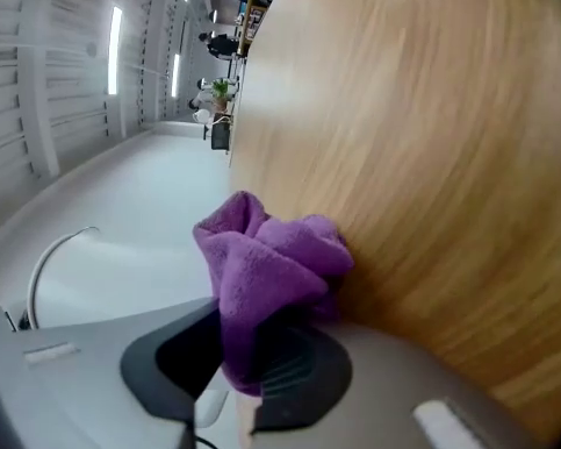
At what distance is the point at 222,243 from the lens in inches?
3.61

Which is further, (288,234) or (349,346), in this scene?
(288,234)

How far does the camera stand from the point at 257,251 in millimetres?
84

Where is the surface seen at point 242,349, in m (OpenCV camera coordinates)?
(-0.019, 0.073, 0.089)

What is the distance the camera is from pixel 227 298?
0.084 m

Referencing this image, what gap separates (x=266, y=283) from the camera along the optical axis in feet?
0.272

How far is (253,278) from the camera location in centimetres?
8.2

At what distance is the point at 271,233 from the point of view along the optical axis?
0.098 meters

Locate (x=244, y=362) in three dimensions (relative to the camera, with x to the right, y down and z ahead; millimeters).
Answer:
(-18, 85, 92)

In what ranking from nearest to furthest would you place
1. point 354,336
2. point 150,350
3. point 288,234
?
point 150,350 → point 354,336 → point 288,234

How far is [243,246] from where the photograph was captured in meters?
0.087

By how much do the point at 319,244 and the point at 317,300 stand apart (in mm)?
31

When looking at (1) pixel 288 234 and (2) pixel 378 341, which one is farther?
(1) pixel 288 234

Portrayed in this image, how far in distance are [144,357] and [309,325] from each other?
7.1 cm

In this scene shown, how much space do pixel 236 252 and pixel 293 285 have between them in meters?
0.033

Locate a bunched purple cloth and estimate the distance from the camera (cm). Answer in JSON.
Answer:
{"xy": [273, 262], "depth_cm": 8.4}

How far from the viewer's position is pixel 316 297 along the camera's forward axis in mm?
93

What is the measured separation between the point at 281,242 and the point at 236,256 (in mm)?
25
